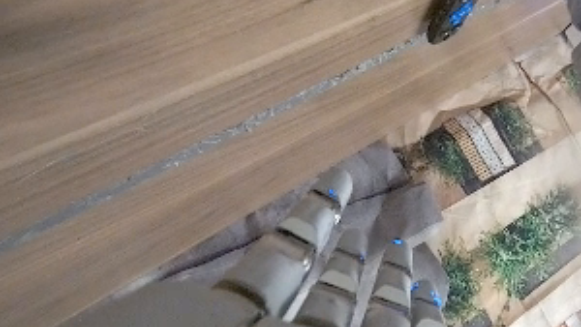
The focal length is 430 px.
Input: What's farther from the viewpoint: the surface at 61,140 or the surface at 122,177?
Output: surface at 122,177
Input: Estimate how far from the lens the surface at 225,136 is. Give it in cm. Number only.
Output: 39.3
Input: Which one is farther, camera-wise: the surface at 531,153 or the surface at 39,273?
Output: surface at 531,153
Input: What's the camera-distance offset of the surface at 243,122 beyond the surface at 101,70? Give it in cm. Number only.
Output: 12.8
